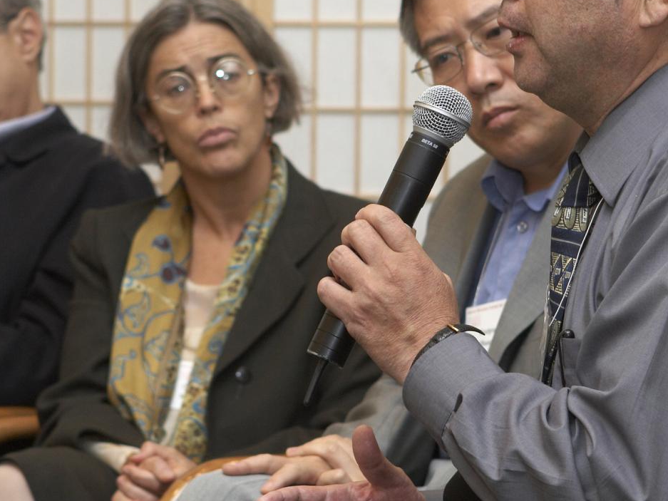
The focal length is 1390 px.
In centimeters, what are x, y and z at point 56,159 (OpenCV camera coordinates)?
(-66, -22, 330)

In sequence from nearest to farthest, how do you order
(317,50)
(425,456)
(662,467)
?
(662,467)
(425,456)
(317,50)

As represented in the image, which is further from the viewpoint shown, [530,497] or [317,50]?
[317,50]

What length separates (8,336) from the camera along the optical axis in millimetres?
2997

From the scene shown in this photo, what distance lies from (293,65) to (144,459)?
0.98 meters

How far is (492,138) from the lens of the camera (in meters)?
2.34

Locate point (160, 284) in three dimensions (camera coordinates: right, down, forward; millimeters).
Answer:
(-354, 70, 2837)

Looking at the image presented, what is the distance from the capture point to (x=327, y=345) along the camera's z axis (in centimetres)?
168

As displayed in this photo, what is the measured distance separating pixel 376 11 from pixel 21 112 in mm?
959

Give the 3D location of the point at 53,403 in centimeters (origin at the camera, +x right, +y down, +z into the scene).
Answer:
(-56, 30, 276)

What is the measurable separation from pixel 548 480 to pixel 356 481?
539 mm

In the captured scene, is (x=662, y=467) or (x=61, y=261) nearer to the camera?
(x=662, y=467)

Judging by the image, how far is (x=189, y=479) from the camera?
7.11 feet

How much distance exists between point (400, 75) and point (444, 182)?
302 millimetres

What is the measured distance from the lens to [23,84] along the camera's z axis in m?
3.55

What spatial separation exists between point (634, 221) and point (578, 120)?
29cm

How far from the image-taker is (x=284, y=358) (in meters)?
2.69

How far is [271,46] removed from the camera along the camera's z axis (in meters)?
2.98

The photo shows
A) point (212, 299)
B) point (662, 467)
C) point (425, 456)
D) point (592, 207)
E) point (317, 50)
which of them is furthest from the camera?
point (317, 50)

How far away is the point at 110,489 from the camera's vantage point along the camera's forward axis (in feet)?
8.37

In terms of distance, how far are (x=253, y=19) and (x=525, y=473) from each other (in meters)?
1.73

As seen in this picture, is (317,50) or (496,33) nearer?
(496,33)

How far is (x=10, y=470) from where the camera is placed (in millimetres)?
2430
